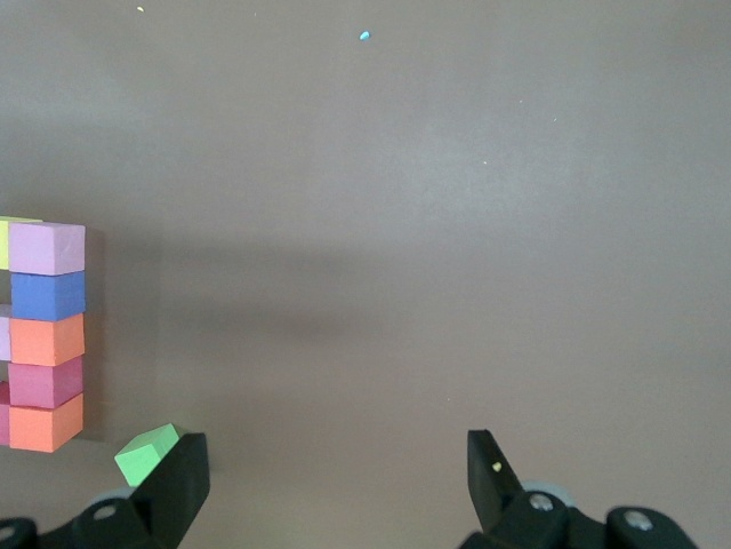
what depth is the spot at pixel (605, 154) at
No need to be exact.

roughly 56 cm

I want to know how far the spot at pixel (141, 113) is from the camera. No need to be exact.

roughly 58 cm

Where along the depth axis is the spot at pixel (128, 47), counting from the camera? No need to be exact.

roughly 57 cm

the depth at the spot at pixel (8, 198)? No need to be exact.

roughly 61 cm

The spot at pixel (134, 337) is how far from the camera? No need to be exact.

roughly 63 cm

